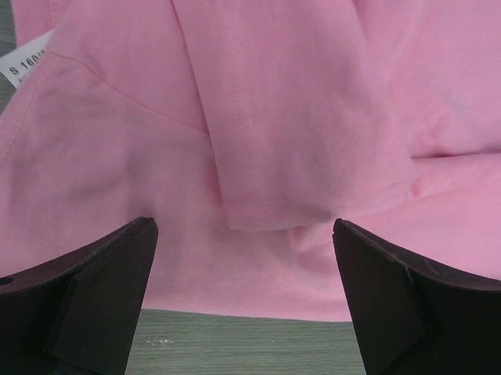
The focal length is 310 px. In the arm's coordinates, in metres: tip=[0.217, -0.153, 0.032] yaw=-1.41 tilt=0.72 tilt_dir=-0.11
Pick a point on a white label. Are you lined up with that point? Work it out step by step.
White label: at (19, 62)
Where the gripper would land if lowered vertically: (237, 216)
Error right in the image ~ -0.095 m
Error up in the image ~ 0.076 m
Image right, in the arm's axes = (cos(yaw), sin(yaw)) = (cos(-1.41), sin(-1.41)) = (0.160, -0.987)
Image up, in the arm's axes = (-sin(yaw), cos(yaw)) = (0.987, 0.160)
Move = error right * image right + error up * image up = -0.095 * (0.160, -0.987) + 0.076 * (0.987, 0.160) = (0.060, 0.106) m
Target = tip + move = (0.217, -0.153) + (0.060, 0.106) = (0.277, -0.047) m
Length of the move = sqrt(0.060**2 + 0.106**2) = 0.122 m
Lined up (within 0.02 m)? 0.122 >= 0.02, so no
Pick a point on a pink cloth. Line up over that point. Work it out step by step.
Pink cloth: at (243, 123)
Where the gripper would land if lowered vertically: (237, 216)
Error right in the image ~ 0.003 m
Error up in the image ~ 0.050 m
Image right, in the arm's axes = (cos(yaw), sin(yaw)) = (cos(-1.41), sin(-1.41)) = (0.160, -0.987)
Image up, in the arm's axes = (-sin(yaw), cos(yaw)) = (0.987, 0.160)
Move = error right * image right + error up * image up = 0.003 * (0.160, -0.987) + 0.050 * (0.987, 0.160) = (0.050, 0.005) m
Target = tip + move = (0.217, -0.153) + (0.050, 0.005) = (0.267, -0.148) m
Length of the move = sqrt(0.050**2 + 0.005**2) = 0.050 m
Lined up before moving (within 0.02 m)? 0.050 >= 0.02, so no
